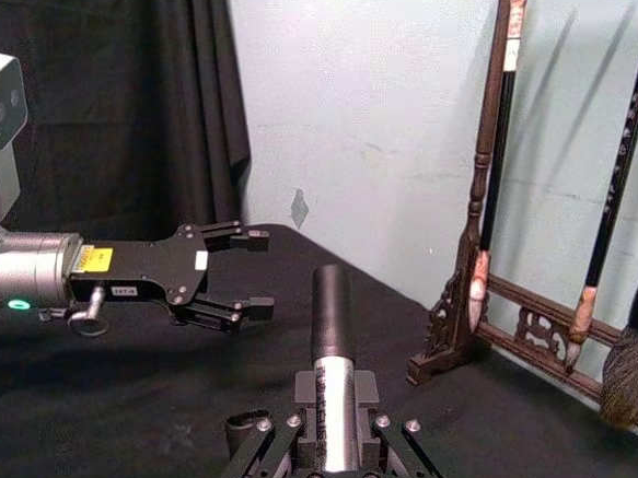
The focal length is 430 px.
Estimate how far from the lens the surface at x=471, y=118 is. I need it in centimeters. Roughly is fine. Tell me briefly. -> Roughly 43 centimetres from the viewpoint.
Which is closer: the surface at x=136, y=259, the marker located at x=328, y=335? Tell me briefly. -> Should be the marker located at x=328, y=335.
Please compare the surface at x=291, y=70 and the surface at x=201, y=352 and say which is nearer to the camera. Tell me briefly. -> The surface at x=201, y=352 is closer to the camera.
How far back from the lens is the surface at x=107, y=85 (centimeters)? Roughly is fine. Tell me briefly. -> It's roughly 81 centimetres from the lens.
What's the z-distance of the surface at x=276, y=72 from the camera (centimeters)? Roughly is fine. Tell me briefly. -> Its depth is about 78 centimetres.
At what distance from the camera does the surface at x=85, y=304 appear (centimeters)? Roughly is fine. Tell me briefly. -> Roughly 33 centimetres.
